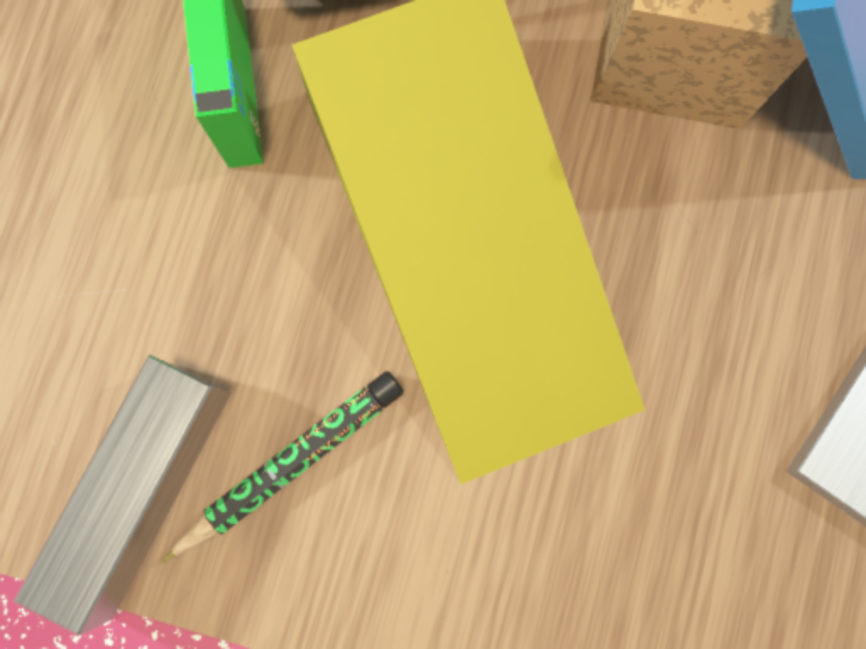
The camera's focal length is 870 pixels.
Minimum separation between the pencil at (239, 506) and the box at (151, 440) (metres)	0.006
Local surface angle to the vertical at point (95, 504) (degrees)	90
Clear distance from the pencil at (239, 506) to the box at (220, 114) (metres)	0.084
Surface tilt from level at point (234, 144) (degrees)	90
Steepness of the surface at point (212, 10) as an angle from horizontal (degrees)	1
